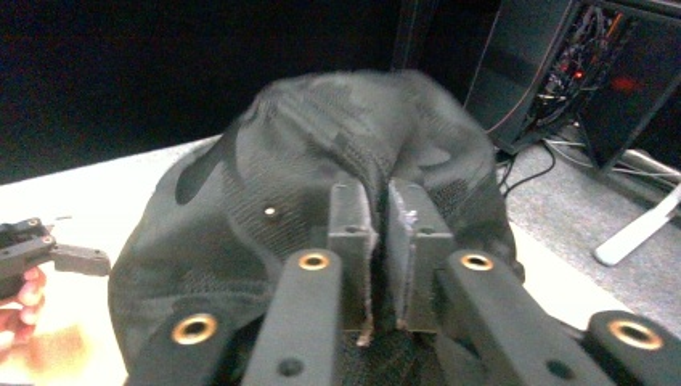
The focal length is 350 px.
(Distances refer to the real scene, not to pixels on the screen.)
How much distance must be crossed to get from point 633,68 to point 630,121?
0.240m

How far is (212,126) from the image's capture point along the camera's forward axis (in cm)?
118.0

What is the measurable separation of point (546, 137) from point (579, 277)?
1.668m

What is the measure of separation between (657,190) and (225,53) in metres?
1.902

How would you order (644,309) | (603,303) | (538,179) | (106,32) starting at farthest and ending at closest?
(538,179) > (644,309) > (106,32) > (603,303)

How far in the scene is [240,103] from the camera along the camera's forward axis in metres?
1.188

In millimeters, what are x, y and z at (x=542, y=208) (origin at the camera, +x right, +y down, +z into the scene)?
(834, 65, 1434)

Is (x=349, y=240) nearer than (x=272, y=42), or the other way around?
(x=349, y=240)

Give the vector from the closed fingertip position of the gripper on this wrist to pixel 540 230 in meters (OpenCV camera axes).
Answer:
(0.762, 0.140, 1.222)

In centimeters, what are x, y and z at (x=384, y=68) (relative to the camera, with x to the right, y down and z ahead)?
(18.6, -51.6, 144.9)

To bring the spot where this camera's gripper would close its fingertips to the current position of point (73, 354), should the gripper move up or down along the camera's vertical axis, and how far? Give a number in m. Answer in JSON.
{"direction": "down", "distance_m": 0.138}

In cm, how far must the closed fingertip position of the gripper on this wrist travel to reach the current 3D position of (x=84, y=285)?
37.9

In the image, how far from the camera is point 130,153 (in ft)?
3.563

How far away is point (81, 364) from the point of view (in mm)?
303

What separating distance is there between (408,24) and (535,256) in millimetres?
1156

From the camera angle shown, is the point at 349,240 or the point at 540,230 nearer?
the point at 349,240

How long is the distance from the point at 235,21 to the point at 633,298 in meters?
1.528

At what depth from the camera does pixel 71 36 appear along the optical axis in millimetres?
830

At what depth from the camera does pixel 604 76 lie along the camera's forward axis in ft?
5.255

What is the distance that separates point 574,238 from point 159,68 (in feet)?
5.011

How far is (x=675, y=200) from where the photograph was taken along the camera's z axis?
1.305 meters

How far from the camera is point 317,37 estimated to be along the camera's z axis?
1.194 metres

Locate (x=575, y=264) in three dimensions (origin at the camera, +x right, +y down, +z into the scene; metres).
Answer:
(0.832, 0.254, 1.223)

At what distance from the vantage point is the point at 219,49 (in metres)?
1.036

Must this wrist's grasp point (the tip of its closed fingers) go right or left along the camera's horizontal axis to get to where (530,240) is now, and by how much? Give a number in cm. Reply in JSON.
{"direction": "right", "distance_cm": 24.1}

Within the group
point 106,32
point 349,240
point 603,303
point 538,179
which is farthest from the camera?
point 538,179

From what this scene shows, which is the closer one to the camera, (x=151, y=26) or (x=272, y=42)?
(x=151, y=26)
